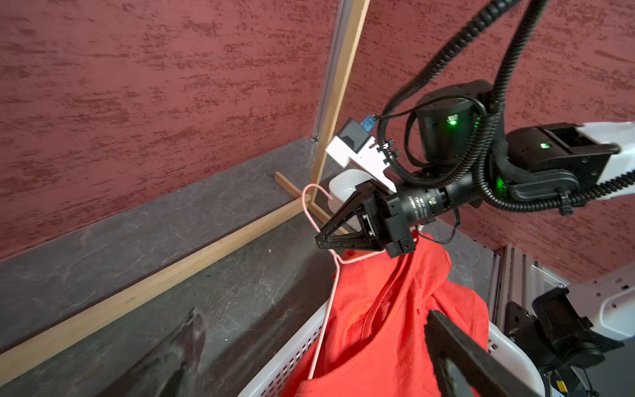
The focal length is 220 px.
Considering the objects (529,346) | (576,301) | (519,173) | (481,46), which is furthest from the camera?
(481,46)

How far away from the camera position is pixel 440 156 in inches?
9.19

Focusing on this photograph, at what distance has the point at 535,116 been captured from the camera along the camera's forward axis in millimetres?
526

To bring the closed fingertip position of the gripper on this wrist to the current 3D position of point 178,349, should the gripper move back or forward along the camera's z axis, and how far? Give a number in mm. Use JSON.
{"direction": "back", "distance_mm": 18}

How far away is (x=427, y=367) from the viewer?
0.305 metres

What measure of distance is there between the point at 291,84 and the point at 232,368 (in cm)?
67.3

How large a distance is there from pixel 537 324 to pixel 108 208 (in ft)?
2.808

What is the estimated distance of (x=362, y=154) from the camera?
24.0 centimetres

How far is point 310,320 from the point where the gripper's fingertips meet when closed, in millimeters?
222

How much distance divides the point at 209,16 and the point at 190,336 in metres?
0.532

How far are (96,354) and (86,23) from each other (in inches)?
17.14

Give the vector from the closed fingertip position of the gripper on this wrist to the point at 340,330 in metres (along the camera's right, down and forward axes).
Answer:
(0.033, 0.114, 0.198)

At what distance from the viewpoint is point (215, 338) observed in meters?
0.347

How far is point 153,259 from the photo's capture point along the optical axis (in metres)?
0.416

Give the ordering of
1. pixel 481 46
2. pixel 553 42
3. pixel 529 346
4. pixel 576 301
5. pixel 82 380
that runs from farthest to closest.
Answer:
pixel 481 46, pixel 553 42, pixel 529 346, pixel 576 301, pixel 82 380

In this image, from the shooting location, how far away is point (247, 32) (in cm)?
50.0

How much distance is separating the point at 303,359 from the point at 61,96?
0.500 m

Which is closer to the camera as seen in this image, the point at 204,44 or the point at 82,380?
the point at 82,380

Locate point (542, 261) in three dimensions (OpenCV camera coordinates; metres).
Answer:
(0.641, 0.171, 0.627)

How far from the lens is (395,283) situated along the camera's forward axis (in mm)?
338

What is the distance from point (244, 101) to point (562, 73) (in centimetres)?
72.5

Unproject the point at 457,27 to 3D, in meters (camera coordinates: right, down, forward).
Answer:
(0.354, -0.395, 0.552)

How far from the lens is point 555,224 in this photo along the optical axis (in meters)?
0.577

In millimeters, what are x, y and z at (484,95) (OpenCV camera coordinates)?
(149, -84, 196)

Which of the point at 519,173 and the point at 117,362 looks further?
the point at 117,362

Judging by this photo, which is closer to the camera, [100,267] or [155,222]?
[100,267]

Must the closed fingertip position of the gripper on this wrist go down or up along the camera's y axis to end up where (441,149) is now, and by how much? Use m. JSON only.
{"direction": "up", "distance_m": 0.096}
